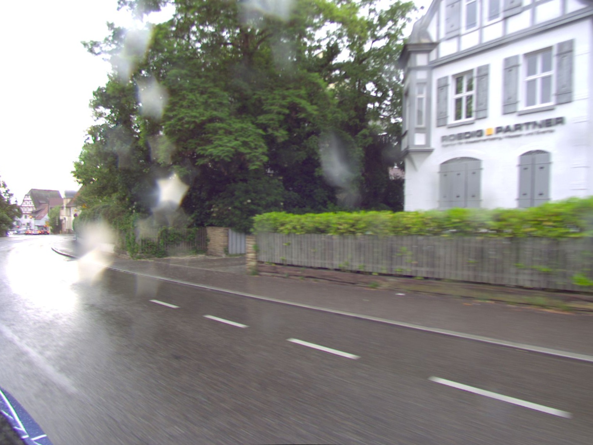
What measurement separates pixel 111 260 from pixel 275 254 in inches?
382

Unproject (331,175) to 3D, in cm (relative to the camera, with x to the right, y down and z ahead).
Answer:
(187, -247, 1992)

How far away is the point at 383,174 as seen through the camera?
22880mm

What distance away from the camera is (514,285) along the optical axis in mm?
6274

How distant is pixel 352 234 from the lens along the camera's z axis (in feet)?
27.3

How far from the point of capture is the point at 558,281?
18.9 feet

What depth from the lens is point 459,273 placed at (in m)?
6.76

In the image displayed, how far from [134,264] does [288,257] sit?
7.29 metres

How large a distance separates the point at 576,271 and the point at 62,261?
61.9 ft

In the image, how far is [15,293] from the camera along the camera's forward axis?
871 cm

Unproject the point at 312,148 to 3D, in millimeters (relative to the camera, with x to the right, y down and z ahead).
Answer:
(926, -4133, 21181)

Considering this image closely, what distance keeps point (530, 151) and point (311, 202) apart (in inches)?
401

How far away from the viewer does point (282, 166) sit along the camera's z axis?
792 inches

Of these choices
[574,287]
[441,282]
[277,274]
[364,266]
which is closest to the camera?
[574,287]

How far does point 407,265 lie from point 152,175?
44.2ft

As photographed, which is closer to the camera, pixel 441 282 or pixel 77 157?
pixel 441 282

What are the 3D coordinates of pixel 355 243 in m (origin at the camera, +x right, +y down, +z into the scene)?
(1.35, 0.46, 8.40)

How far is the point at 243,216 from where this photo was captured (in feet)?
52.0

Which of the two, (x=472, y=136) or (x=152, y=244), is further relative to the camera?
(x=152, y=244)

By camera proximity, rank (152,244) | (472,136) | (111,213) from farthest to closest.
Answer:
(111,213) → (152,244) → (472,136)

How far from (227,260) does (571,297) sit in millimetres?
11784

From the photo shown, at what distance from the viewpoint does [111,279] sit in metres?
18.1

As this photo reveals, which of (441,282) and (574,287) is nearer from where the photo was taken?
(574,287)
